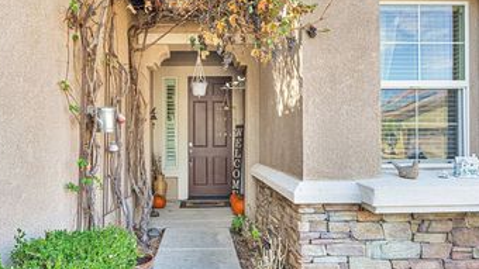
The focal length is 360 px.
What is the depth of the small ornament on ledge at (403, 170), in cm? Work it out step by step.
Opposite edges: (391, 163), (418, 163)
Physical size ~ 27.0 cm
Size in the image = 418 - 391 = 27 px
Distance from the camera = focal length * physical size / size in the image = 360 * 27.0 / 27 = 360.0 cm
